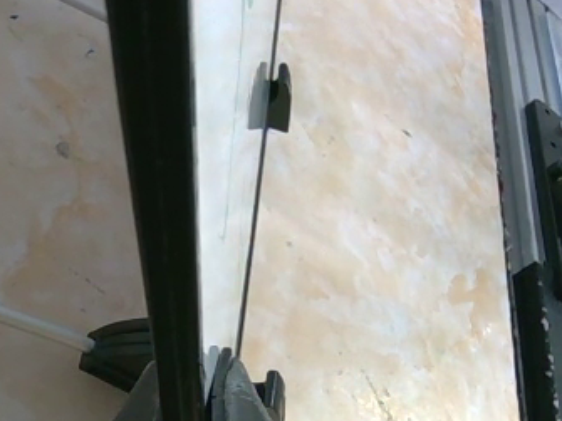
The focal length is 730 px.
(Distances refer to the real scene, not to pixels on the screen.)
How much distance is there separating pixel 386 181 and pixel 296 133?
0.064 m

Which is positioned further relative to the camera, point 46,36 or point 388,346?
point 388,346

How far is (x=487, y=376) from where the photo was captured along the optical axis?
1.234 feet

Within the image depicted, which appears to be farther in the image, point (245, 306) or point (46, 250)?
point (245, 306)

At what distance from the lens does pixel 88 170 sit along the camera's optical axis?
0.272 metres

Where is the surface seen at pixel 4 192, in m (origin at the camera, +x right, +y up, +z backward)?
(-0.096, 0.007, -0.242)

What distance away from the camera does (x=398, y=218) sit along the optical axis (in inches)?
15.70

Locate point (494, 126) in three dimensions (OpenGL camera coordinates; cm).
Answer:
(15.1, 5.9, -55.3)

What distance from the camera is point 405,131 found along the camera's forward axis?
45.5 centimetres

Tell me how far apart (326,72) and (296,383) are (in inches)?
8.08

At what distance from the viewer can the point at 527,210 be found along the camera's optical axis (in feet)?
1.618

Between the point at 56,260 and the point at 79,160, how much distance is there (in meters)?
0.047

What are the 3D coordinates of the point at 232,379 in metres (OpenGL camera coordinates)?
(-0.009, -0.032, -0.136)

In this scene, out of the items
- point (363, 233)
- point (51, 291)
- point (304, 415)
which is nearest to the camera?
point (51, 291)

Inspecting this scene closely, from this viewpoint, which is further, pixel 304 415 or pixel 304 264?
pixel 304 264

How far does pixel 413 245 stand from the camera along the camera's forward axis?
1.298 feet

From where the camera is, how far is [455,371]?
1.183ft

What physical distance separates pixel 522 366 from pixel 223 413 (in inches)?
13.21

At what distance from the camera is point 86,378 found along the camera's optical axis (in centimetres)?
22.5

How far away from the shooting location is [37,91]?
0.906 ft

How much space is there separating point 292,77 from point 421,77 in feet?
0.455

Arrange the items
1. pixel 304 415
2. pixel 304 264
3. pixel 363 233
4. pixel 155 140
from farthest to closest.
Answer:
pixel 363 233
pixel 304 264
pixel 304 415
pixel 155 140

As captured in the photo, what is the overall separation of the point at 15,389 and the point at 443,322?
23.3 cm
